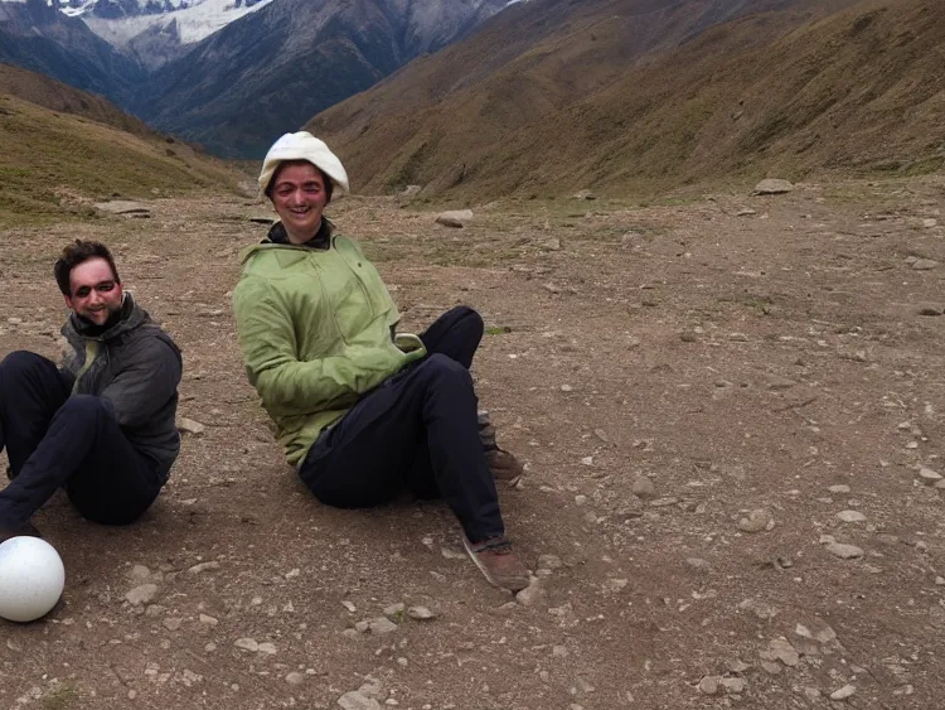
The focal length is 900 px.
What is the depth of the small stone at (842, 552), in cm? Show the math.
Edge pixels: (826, 548), (863, 554)
Actual size ≈ 20.2 cm
Apparent size = √((863 - 826)² + (554 - 548)²) = 37 px
Distance = focal length × actual size / apparent size = 900 × 20.2 / 37 = 491.4 cm
